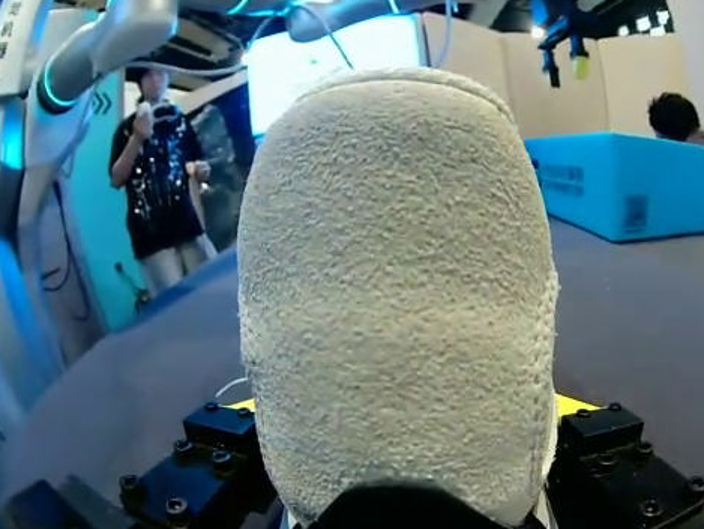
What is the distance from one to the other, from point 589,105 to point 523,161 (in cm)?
260.6

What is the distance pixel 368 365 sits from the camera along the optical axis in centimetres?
5.2

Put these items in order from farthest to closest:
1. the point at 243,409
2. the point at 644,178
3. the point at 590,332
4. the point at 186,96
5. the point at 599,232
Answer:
1. the point at 186,96
2. the point at 599,232
3. the point at 644,178
4. the point at 590,332
5. the point at 243,409

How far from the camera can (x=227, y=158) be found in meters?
2.258

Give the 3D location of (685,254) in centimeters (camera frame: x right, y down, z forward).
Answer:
(38.2, -1.7, 21.3)

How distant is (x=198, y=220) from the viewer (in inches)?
54.87

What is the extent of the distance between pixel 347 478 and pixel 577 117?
2578 millimetres

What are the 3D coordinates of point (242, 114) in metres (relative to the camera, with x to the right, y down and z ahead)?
(-0.884, -1.125, 2.140)

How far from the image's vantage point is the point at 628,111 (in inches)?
57.12

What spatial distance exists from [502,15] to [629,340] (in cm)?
463.5

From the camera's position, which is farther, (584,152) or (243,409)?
(584,152)

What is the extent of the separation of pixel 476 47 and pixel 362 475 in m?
2.300

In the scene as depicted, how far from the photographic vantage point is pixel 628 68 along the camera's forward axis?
129.2 cm

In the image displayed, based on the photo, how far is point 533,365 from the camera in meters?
0.050

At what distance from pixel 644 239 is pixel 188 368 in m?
0.526

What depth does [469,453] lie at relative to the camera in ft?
0.152

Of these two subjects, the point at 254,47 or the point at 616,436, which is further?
the point at 254,47

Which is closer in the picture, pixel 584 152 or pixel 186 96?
pixel 584 152

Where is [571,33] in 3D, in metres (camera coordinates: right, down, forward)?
(0.318, -0.378, 0.309)

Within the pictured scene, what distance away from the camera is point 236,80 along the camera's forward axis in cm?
215.5

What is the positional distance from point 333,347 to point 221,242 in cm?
255.3

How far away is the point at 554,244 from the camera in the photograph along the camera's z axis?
329mm

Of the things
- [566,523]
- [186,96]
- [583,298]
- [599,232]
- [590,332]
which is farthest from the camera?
[186,96]
